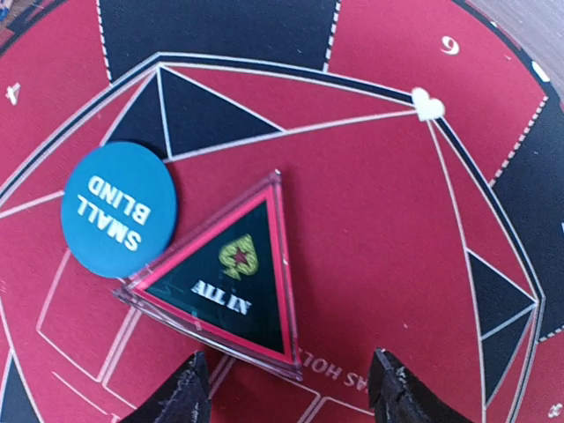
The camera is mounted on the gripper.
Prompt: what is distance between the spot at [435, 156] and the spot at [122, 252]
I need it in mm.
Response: 124 mm

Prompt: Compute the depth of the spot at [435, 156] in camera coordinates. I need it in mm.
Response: 110 mm

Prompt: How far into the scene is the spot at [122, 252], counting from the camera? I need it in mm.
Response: 92 mm

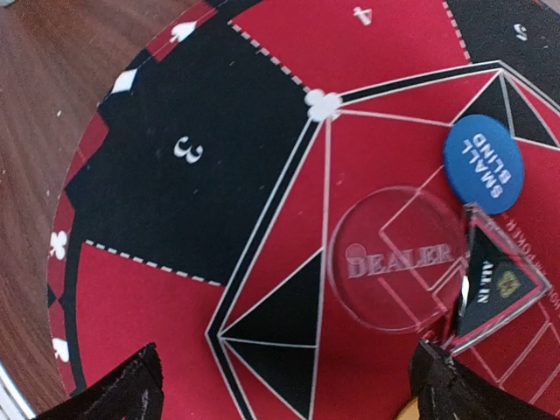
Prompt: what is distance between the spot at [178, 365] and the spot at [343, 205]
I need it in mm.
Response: 103 mm

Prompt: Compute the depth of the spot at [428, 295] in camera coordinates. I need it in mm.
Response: 116 mm

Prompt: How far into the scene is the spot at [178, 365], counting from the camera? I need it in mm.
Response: 117 mm

